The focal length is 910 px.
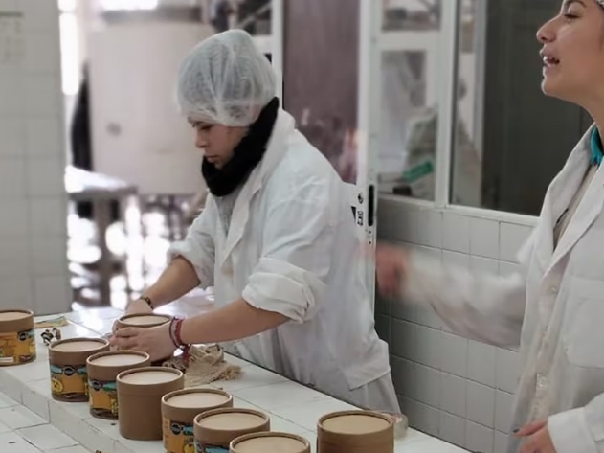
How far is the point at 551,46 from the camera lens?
62.9 inches

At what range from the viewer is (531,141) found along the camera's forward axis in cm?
372

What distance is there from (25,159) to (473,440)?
1.90m

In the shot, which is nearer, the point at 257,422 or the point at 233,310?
the point at 257,422

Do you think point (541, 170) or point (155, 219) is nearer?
point (541, 170)

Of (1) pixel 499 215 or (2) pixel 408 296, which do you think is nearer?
(2) pixel 408 296

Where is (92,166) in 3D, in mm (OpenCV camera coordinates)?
(-1539, -443, 6677)

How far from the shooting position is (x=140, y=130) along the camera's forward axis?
635 cm

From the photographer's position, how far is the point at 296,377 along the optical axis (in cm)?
212

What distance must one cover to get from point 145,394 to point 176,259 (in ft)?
2.92

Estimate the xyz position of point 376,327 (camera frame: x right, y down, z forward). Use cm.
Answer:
(29, 39, 351)

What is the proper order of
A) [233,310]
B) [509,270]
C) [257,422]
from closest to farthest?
[257,422]
[233,310]
[509,270]

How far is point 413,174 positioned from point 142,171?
10.4 ft

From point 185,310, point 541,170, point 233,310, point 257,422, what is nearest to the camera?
point 257,422

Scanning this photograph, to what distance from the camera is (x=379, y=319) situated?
3494 millimetres

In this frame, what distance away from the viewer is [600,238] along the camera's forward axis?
1.55 m

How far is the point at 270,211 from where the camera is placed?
2.04m

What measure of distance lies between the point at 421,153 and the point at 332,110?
440mm

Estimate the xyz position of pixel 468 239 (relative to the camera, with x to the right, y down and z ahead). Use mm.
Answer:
(575, 46, 3147)

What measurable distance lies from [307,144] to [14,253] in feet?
5.31

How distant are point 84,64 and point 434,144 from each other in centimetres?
391

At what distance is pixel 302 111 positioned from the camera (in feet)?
12.5

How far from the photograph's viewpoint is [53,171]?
337cm
